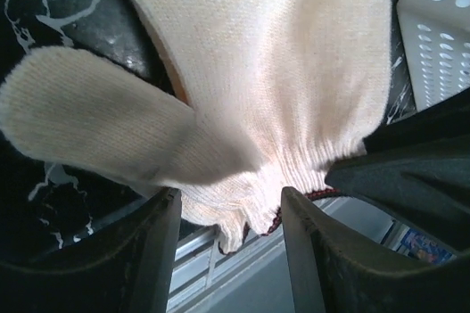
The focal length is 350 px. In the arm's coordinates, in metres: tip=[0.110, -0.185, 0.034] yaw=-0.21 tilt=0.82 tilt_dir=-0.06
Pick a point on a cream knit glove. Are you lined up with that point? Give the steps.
Cream knit glove: pixel (269, 22)
Going straight down, the gripper lands at: (228, 190)
Error right in the image: about 0.031 m
Error up in the image: about 0.062 m
Image right, in the arm's axes = (cos(yaw), sin(yaw)) = (cos(-0.21), sin(-0.21)) = (0.978, -0.208)
Image up, in the arm's axes = (-sin(yaw), cos(yaw)) = (0.208, 0.978)
Move = error right * image right + error up * image up = 0.031 * (0.978, -0.208) + 0.062 * (0.208, 0.978) = (0.043, 0.054) m
Goal = tip + move = (0.110, -0.185) + (0.043, 0.054) = (0.153, -0.131) m
Distance to move = sqrt(0.043^2 + 0.054^2) = 0.069 m
Lined up (within 0.02 m)? 0.069 >= 0.02, so no
